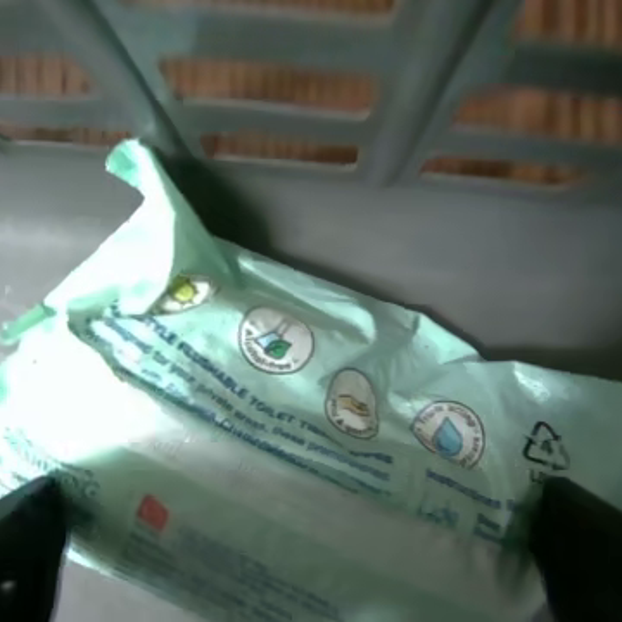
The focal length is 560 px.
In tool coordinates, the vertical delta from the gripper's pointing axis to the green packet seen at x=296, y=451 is 0.5 inches up.
